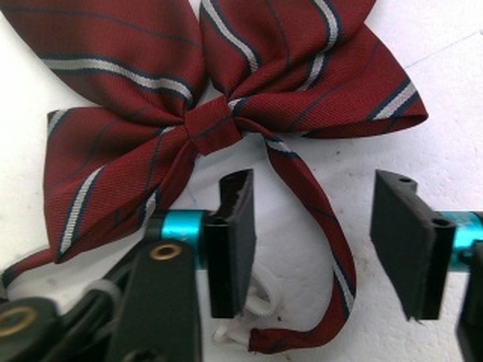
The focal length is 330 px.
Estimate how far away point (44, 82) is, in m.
0.13
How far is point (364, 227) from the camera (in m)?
0.12
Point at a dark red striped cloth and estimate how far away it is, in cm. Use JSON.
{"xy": [311, 82], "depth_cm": 11.8}
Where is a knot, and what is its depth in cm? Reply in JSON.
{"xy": [215, 131], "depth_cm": 11.4}
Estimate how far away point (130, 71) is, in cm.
12.1
